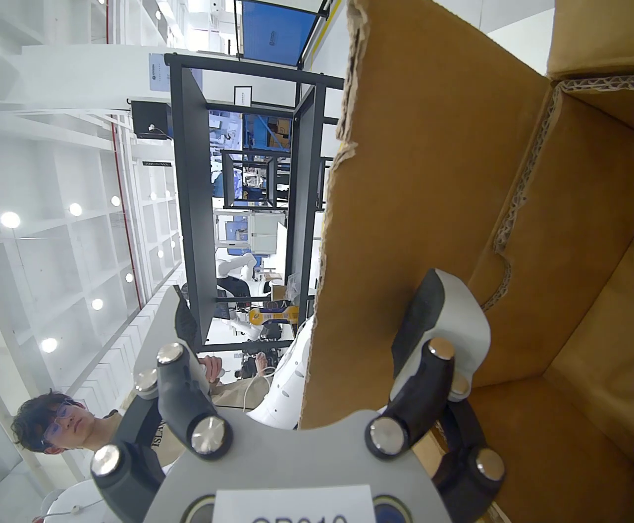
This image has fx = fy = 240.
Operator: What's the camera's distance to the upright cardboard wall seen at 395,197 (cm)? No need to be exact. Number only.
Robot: 10
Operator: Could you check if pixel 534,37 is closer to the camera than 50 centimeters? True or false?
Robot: true
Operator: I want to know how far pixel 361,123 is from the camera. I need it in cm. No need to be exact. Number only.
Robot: 9
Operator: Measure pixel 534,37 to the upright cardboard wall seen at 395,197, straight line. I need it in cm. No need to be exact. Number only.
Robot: 33
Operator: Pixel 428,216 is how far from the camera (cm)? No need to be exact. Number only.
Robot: 11
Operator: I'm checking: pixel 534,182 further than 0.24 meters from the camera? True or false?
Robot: false
